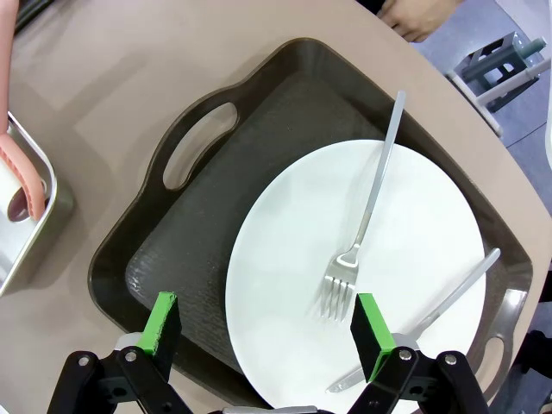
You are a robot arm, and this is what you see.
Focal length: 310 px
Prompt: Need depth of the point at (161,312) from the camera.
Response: 11.3 cm.

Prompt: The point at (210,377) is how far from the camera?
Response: 22.2 cm.

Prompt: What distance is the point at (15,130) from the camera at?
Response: 18.5 cm.

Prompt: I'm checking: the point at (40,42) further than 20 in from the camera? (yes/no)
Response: No.

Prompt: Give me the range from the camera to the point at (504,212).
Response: 31.4 cm.

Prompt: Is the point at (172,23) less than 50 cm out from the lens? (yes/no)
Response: Yes.

